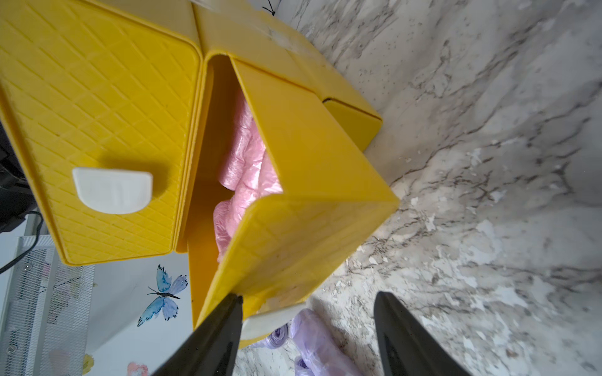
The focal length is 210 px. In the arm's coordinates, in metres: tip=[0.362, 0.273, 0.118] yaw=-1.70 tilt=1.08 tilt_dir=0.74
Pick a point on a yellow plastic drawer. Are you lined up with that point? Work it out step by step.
Yellow plastic drawer: pixel (101, 67)
Where the gripper would land, going straight down: (425, 272)
Error right in the picture ≈ -0.035 m
Error up in the picture ≈ 0.096 m
Picture right, in the arm's axes = (cos(yaw), sin(yaw)) = (cos(-1.70), sin(-1.70)) = (-0.129, -0.992)
Picture up, in the arm's axes = (-sin(yaw), cos(yaw)) = (0.992, -0.129)
Move = error right * picture right + error up * picture up = -0.035 * (-0.129, -0.992) + 0.096 * (0.992, -0.129) = (0.100, 0.022) m
Goal = tip + move = (0.362, 0.273) + (0.100, 0.022) = (0.462, 0.295) m
Distance to move = sqrt(0.100^2 + 0.022^2) = 0.102 m
Lined up (within 0.02 m)? 0.102 >= 0.02, so no
